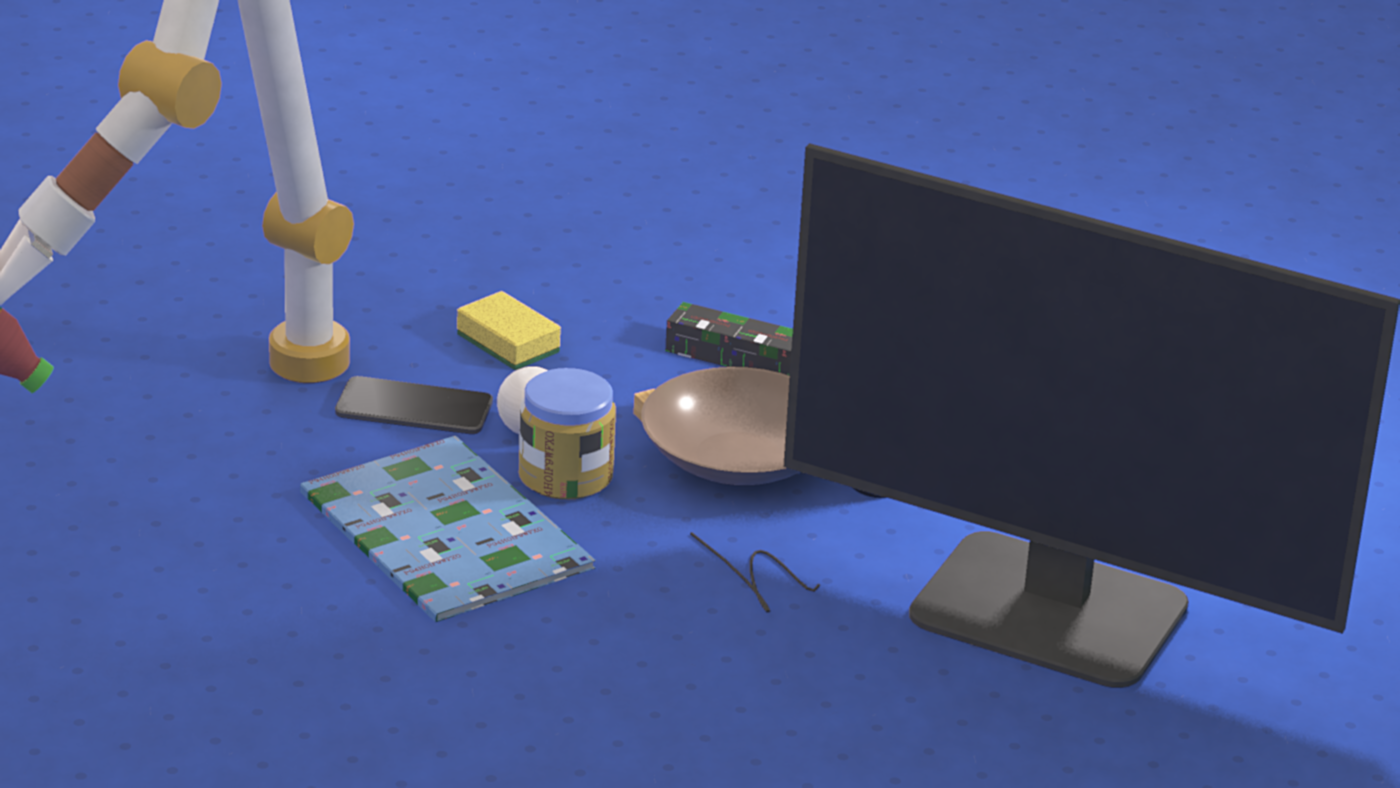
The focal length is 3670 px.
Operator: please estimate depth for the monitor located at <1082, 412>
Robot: 10.5 feet.
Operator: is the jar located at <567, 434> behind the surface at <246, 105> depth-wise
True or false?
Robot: False.
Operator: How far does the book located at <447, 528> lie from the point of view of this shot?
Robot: 11.0 feet.
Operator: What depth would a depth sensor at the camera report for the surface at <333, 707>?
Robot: 10.3 feet.
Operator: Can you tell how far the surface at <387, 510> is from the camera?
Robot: 11.1 feet.
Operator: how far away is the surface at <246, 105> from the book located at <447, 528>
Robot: 2.9 feet.
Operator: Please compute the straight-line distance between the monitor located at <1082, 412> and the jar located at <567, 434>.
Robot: 1.6 feet.
